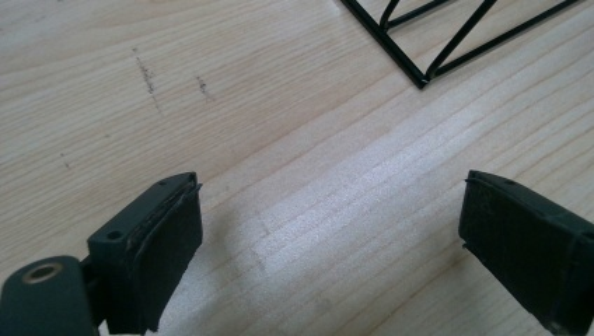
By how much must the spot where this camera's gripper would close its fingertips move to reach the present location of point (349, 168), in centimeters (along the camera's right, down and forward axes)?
(1.1, -0.7, 0.4)

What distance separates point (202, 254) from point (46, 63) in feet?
0.405

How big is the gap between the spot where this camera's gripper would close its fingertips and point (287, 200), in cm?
1.4

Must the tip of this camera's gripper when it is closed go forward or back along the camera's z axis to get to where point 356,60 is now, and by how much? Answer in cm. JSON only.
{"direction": "forward", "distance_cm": 2.3}

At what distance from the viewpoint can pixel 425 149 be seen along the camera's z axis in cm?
11.9

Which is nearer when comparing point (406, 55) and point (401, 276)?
point (401, 276)

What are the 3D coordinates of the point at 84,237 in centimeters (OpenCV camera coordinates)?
(-8.0, 2.6, 11.3)

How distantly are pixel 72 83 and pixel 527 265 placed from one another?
180mm

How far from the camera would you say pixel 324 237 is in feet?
0.357

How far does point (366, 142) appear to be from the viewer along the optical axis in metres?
0.122

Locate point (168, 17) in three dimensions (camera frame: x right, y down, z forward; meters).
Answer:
(-0.065, -0.076, 0.152)

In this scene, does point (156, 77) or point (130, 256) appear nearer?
point (130, 256)

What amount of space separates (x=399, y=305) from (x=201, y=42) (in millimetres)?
140

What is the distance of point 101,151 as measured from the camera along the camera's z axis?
0.413 feet

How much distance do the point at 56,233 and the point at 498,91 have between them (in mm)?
185

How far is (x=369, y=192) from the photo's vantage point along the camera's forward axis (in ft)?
0.374

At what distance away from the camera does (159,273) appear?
0.231ft

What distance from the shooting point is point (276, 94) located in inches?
5.21

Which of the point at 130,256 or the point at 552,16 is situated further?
the point at 552,16

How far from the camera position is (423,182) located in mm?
114

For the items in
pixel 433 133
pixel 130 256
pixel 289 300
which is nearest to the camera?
pixel 130 256

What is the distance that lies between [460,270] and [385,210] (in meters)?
0.031

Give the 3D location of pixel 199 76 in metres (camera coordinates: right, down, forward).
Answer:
(-0.044, -0.042, 0.138)

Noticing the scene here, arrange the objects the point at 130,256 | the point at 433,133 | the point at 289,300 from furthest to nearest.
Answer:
the point at 433,133
the point at 289,300
the point at 130,256

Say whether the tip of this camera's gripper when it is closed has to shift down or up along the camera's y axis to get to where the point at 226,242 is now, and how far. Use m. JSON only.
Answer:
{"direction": "down", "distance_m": 0.020}

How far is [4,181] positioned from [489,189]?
6.75 inches

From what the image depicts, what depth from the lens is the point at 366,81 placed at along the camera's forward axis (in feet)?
0.435
